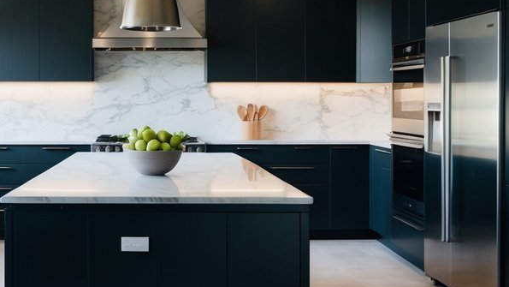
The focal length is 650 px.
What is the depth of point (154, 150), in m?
3.150
